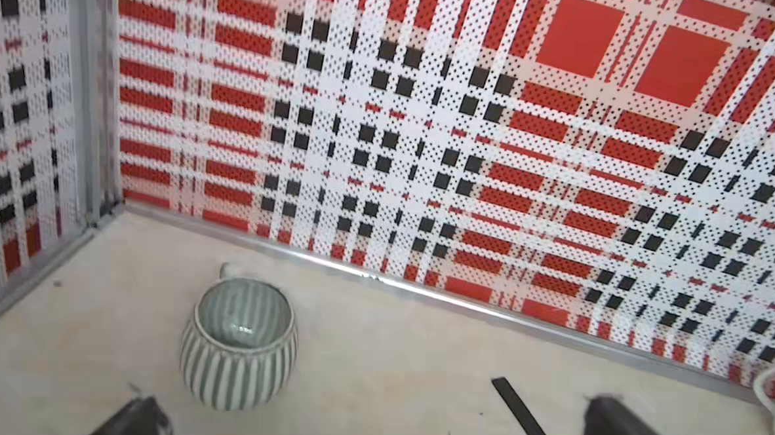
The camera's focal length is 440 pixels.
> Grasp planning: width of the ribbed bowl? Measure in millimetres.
About 93 mm, judging by the image.
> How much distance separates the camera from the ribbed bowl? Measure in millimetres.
The camera is 424 mm from the ribbed bowl.
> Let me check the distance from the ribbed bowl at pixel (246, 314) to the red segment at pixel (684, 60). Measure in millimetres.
516 mm
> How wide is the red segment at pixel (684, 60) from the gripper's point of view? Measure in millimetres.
That'd be about 65 mm.
